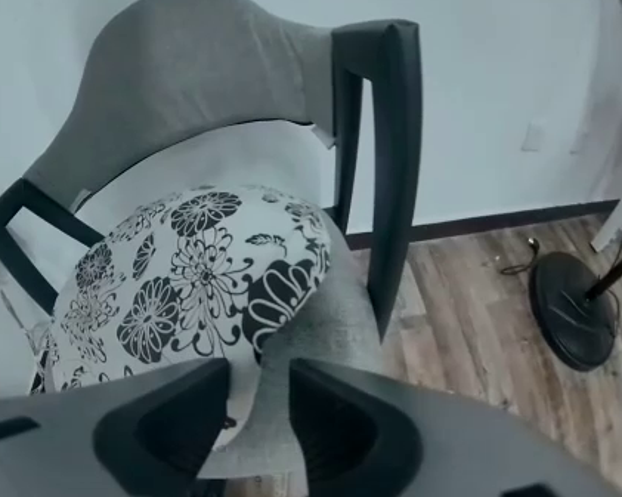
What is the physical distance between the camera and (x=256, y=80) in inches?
12.17

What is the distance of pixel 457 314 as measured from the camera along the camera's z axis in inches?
35.65

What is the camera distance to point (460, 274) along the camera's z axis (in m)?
0.970

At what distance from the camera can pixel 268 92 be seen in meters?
0.333

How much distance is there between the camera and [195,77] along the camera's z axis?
27.1 cm

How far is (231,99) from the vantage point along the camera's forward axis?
32.4 centimetres

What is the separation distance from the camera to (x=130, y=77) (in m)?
0.222
